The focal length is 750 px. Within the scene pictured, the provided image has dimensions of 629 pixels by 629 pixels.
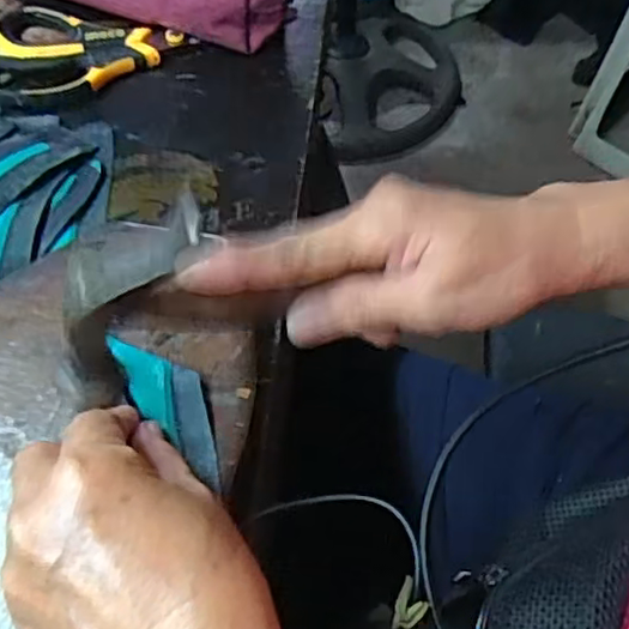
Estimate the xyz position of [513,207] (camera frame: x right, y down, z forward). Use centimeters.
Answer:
(8.5, -4.3, 31.5)

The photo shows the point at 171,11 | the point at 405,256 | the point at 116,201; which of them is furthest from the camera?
the point at 171,11

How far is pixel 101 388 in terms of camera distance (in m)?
0.322

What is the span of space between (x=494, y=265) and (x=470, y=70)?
145.8cm

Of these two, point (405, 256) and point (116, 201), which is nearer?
point (405, 256)

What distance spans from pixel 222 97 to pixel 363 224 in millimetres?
223

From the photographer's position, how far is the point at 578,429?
45.7 cm

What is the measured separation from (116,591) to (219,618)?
0.105 feet

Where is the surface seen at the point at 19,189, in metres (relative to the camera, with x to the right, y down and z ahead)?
(-0.155, -0.064, 0.416)

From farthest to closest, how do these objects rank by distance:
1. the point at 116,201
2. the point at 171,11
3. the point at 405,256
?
the point at 171,11, the point at 116,201, the point at 405,256

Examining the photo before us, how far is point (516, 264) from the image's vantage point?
29.6cm

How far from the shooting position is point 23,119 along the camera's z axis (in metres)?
0.468

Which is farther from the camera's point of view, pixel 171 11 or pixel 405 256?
pixel 171 11

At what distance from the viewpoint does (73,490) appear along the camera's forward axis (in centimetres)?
22.7

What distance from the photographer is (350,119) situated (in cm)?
155.5

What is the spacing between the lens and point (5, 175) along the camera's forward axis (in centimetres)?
41.9

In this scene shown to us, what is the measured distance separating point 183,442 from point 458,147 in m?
1.353

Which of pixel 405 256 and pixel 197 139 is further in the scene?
pixel 197 139

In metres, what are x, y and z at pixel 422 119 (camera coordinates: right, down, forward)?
(0.230, -0.397, 1.589)

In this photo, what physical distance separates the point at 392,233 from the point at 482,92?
55.89 inches

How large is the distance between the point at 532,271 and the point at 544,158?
1.385 m

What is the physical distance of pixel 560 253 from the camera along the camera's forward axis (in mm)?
302

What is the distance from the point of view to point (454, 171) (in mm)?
1565
